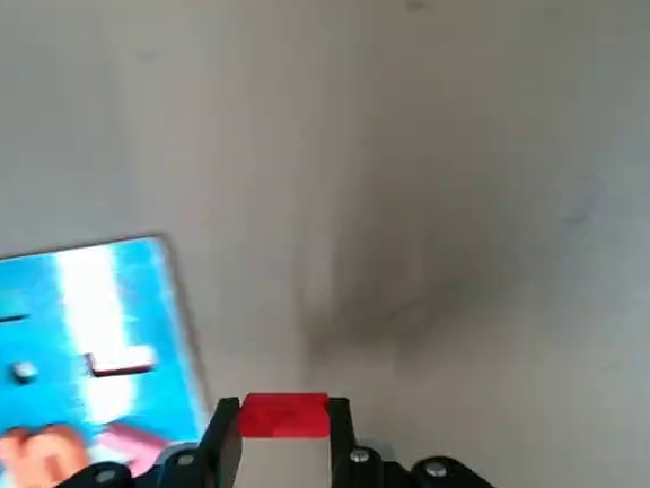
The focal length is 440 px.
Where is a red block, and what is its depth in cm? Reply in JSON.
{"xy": [270, 414], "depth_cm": 14.9}
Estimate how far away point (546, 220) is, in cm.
16.9
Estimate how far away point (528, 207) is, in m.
0.17
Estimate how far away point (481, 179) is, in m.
0.17
